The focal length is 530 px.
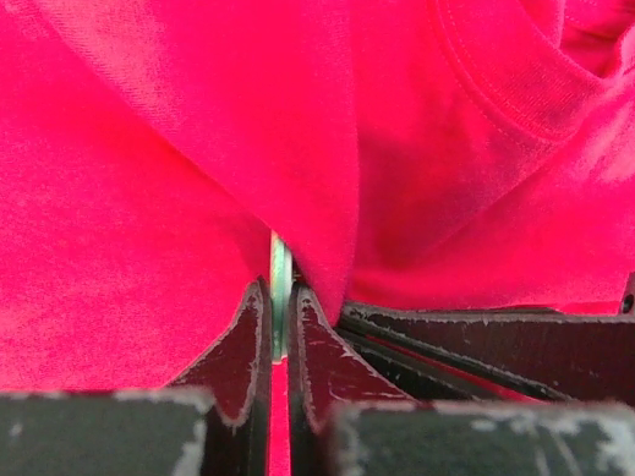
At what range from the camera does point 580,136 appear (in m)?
0.184

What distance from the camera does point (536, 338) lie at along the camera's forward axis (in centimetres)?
10.9

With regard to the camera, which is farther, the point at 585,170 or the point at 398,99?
the point at 585,170

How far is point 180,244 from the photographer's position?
15.6 cm

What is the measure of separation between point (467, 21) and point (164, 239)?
111mm

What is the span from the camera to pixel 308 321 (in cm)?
11.1

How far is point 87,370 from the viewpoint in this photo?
154mm

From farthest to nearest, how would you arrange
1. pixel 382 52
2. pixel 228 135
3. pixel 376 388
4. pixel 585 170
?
pixel 585 170 > pixel 382 52 > pixel 228 135 > pixel 376 388

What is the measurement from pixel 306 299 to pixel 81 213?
2.74 inches

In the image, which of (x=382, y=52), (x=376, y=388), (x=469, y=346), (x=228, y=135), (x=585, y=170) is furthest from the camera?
(x=585, y=170)

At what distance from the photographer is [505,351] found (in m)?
0.113

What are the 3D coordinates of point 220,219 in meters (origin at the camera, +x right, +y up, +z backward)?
(-0.029, 0.006, -0.158)

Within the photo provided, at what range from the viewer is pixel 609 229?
20.2 centimetres

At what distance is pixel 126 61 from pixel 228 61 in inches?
1.03

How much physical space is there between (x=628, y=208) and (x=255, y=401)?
0.610ft

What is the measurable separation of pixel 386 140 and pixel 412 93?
0.017 metres

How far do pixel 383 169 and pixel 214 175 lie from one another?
0.184 feet

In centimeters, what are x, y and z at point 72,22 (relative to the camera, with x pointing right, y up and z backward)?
(-6.2, 5.4, -12.9)

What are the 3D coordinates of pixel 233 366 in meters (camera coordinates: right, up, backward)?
(-0.014, -0.021, -0.087)

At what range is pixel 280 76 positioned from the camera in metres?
0.144

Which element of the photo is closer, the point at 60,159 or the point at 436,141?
the point at 60,159

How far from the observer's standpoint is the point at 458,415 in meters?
0.033

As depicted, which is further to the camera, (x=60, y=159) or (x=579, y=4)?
(x=579, y=4)
